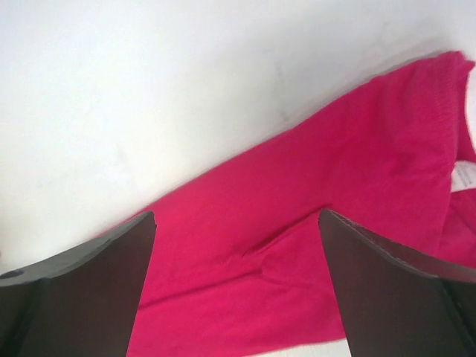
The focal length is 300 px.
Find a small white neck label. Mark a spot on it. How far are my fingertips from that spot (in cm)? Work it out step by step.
Where the fingertips would meet: at (235, 216), depth ≈ 14.9 cm
Small white neck label: at (465, 177), depth ≈ 22.6 cm
Ahead = object depth - fingertip depth = 22.6 - 14.9 = 7.7 cm
Right of the fingertips ≈ 17.8 cm
Down from the fingertips ≈ -2.0 cm
Distance = √(ahead² + right² + down²) = √(7.7² + 17.8² + (-2.0)²) = 19.5 cm
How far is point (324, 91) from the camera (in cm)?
26.0
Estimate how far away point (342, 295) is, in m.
0.120
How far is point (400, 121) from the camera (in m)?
0.230
